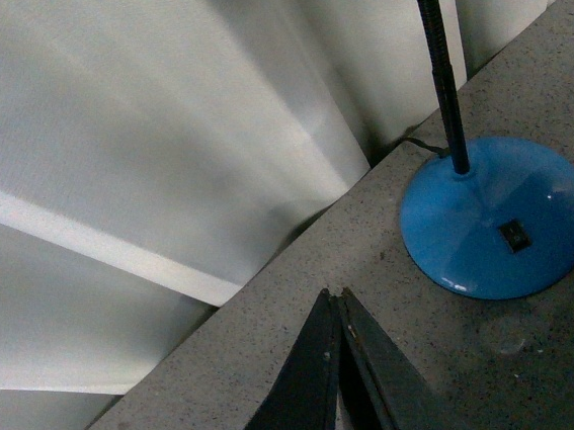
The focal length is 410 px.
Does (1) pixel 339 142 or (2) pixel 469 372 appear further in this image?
(1) pixel 339 142

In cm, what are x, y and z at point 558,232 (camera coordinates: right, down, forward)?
(19.8, 1.3, 28.9)

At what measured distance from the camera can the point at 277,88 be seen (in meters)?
0.28

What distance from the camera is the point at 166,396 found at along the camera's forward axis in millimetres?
399

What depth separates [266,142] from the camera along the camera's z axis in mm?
326

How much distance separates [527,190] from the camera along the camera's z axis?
0.30 meters

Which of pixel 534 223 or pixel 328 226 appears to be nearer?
pixel 534 223

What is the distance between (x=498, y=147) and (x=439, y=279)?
0.12 m

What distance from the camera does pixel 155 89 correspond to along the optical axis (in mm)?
261

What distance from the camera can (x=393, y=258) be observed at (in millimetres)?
352

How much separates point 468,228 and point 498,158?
0.211ft

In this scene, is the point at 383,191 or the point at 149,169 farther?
the point at 383,191

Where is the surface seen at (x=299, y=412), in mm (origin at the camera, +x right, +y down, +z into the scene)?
(2, 31, 62)

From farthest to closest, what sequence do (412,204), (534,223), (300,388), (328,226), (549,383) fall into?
(328,226) > (412,204) > (534,223) > (549,383) > (300,388)

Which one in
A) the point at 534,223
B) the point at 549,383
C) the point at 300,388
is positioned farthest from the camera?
the point at 534,223

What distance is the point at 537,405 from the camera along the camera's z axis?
26.1 centimetres

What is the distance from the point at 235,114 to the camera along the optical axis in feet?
0.97

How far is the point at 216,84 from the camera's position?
0.874 ft

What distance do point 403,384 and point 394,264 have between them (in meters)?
0.29

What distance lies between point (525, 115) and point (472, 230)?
0.13m

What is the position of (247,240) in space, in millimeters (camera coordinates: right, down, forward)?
(-38, 24, 390)

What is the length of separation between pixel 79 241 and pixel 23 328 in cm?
10.6

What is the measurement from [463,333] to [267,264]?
199 mm
